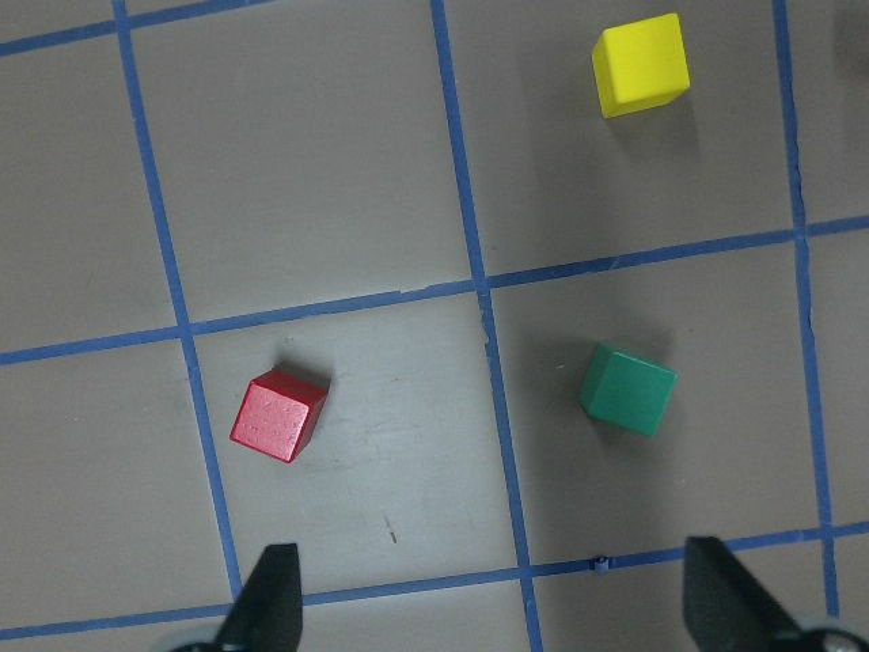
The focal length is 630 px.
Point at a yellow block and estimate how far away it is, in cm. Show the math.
Position in the image: (638, 57)
Edge pixels: (595, 76), (684, 54)
Span in pixels = sqrt((684 - 595)^2 + (76 - 54)^2) = 92 px
Actual span ≈ 6.2 cm
Depth = focal length * actual span / span in pixels = 630 * 6.2 / 92 = 42.5 cm
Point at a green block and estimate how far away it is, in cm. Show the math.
Position in the image: (626, 393)
Edge pixels: (615, 422), (639, 357)
Span in pixels = sqrt((639 - 615)^2 + (422 - 357)^2) = 69 px
Actual span ≈ 4.9 cm
Depth = focal length * actual span / span in pixels = 630 * 4.9 / 69 = 44.7 cm
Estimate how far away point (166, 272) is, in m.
0.502
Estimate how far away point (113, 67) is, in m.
0.484
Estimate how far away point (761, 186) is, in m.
0.471
